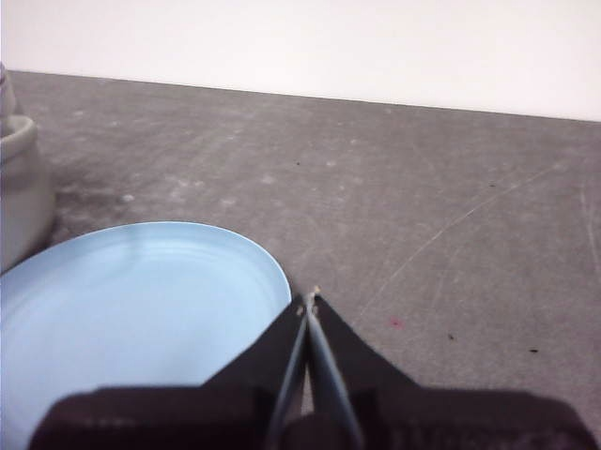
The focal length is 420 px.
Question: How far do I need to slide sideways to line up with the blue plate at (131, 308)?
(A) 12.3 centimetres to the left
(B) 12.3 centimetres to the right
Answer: (A)

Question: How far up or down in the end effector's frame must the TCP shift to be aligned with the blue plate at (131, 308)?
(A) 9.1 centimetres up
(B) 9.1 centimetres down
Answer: (B)

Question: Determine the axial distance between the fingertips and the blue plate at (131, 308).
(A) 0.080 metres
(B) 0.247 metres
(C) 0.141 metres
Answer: (C)

